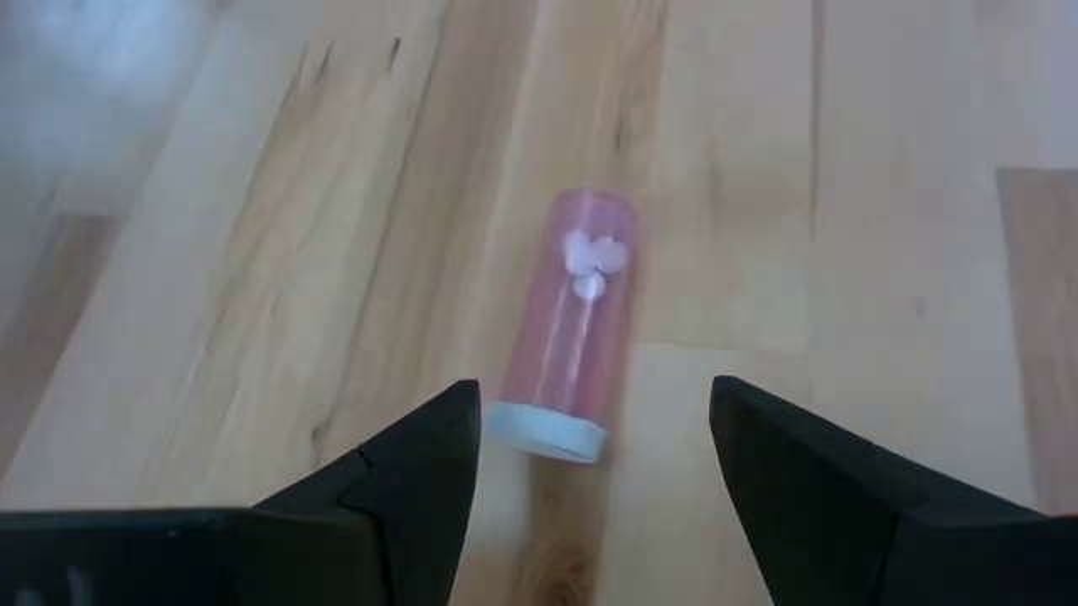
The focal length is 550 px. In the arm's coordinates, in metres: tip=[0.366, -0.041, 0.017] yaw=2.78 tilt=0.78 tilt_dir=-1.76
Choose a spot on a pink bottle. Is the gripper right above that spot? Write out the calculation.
Pink bottle: pixel (560, 388)
Where the gripper would land: (603, 428)
Error right in the picture ≈ -0.010 m
Error up in the picture ≈ 0.010 m
Picture right, in the arm's axes = (cos(yaw), sin(yaw)) = (cos(2.78), sin(2.78)) = (-0.935, 0.354)
Picture up, in the arm's axes = (-sin(yaw), cos(yaw)) = (-0.354, -0.935)
Move = error right · picture right + error up · picture up = -0.010 · (-0.935, 0.354) + 0.010 · (-0.354, -0.935) = (0.006, -0.013) m
Target = tip + move = (0.366, -0.041) + (0.006, -0.013) = (0.372, -0.054) m
Length of the move = √(0.006² + (-0.013)²) = 0.014 m
Lined up (within 0.02 m)? 0.014 < 0.02, so yes
